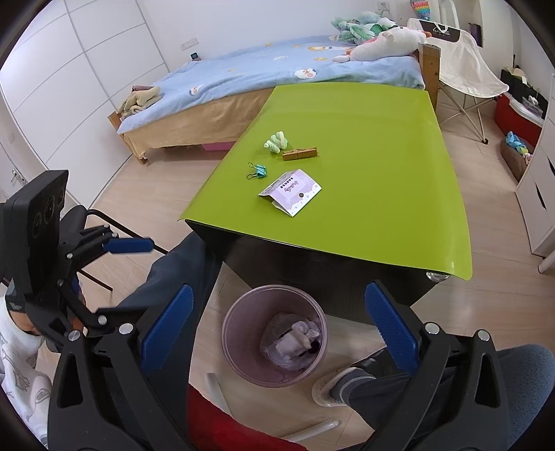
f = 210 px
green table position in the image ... column 382, row 173
